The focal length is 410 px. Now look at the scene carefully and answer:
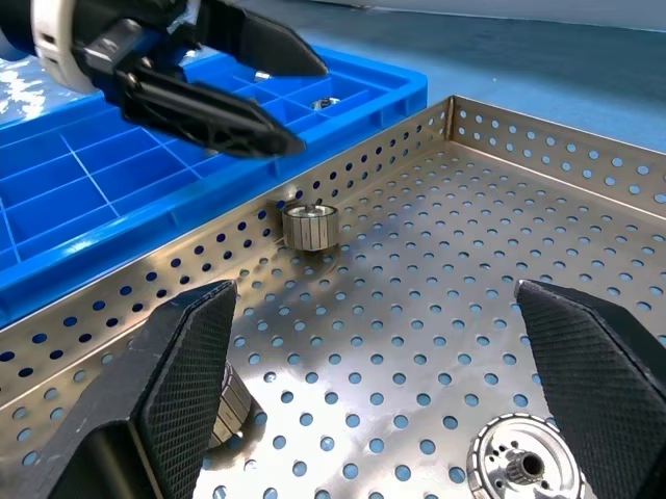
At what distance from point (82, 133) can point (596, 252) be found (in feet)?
1.462

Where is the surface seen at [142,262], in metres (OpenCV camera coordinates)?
(-0.102, 0.008, 0.226)

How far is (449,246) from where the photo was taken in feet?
0.861

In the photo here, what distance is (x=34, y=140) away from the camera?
1.236 feet

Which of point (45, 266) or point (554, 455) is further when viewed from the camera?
point (45, 266)

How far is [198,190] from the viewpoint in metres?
0.251

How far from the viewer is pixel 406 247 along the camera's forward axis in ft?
0.870

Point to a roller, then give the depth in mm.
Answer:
(520, 462), 138 mm

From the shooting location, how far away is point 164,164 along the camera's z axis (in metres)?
0.336

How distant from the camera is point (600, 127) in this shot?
37.0 cm

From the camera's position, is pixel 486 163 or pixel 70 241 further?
pixel 486 163

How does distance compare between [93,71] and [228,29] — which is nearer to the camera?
[93,71]

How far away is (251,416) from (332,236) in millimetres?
120

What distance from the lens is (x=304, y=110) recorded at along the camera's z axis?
389 millimetres

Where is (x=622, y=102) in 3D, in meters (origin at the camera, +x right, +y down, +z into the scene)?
(0.288, -0.142, 0.395)

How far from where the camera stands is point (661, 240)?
24.8 cm

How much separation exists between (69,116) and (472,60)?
1.529ft

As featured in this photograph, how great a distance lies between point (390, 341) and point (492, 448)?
0.240 feet
